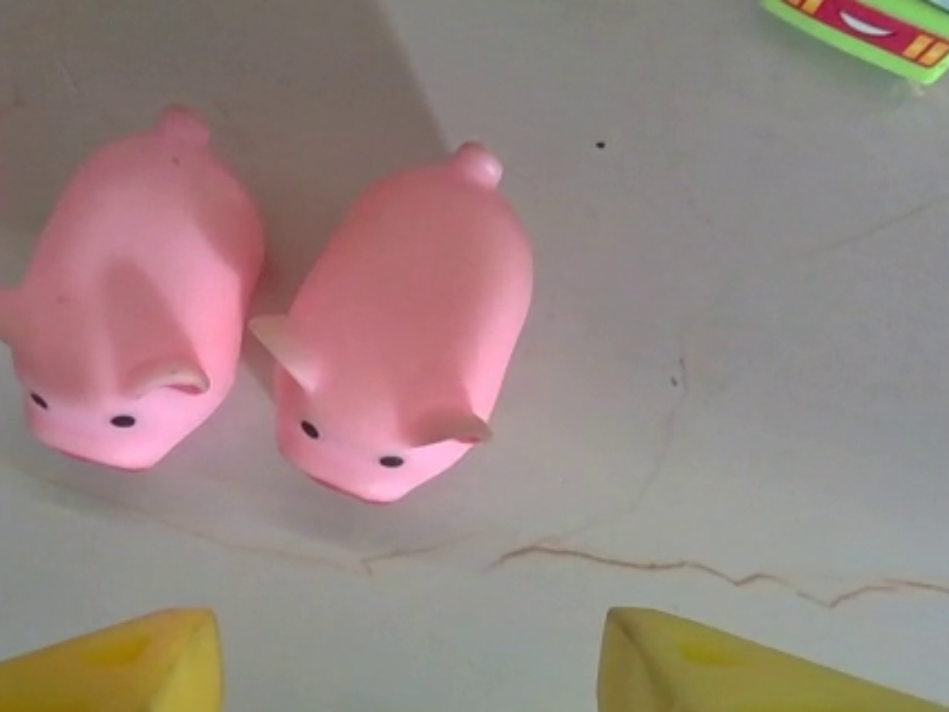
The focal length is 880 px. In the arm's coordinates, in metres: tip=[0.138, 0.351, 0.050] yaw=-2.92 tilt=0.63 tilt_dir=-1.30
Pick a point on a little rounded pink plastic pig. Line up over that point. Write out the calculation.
Little rounded pink plastic pig: pixel (392, 345)
Going straight down, the gripper lands at: (421, 606)
Offset right in the image: about -0.003 m
Offset up in the image: about 0.036 m
Image right, in the arm's axes = (cos(yaw), sin(yaw)) = (cos(-2.92), sin(-2.92)) = (-0.976, -0.220)
Image up, in the arm's axes = (-sin(yaw), cos(yaw)) = (0.220, -0.976)
Move = offset right * image right + offset up * image up = -0.003 * (-0.976, -0.220) + 0.036 * (0.220, -0.976) = (0.011, -0.034) m
New position = tip + move = (0.138, 0.351) + (0.011, -0.034) = (0.149, 0.317) m
Length of the move = sqrt(0.011^2 + (-0.034)^2) = 0.036 m
Lined up to begin with (within 0.02 m)? 0.036 >= 0.02, so no
